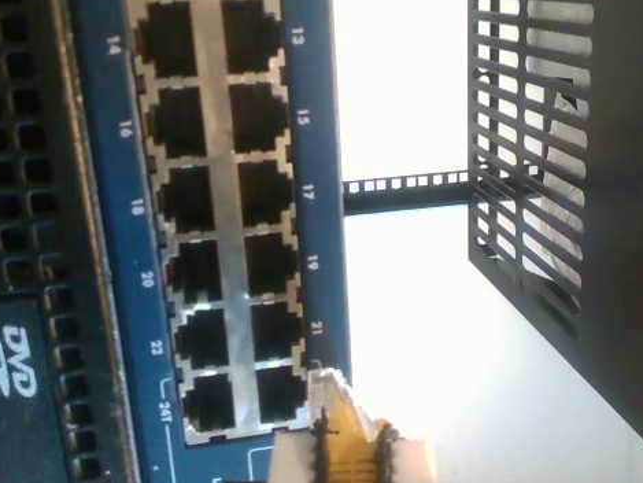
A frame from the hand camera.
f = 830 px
Q1. What's the range from the camera to the surface at (14, 309)? Round it.
A1. about 0.14 metres

Q2. What's the range from the camera to the surface at (110, 438)? Round it.
A2. about 0.15 metres

Q3. What's the range from the camera to the surface at (289, 306)? Round it.
A3. about 0.16 metres

Q4. What's the range from the camera to the switch at pixel (207, 220)? Round it.
A4. about 0.16 metres

Q5. What's the range from the camera to the surface at (583, 323)? Round it.
A5. about 0.42 metres

Q6. What's the range from the camera to the surface at (135, 323)? Round it.
A6. about 0.16 metres

Q7. camera to the surface at (590, 454) distance pls
Round it.
A7. about 3.68 metres

Q8. How far back from the lens is the surface at (621, 445)? Round it.
A8. about 3.68 metres

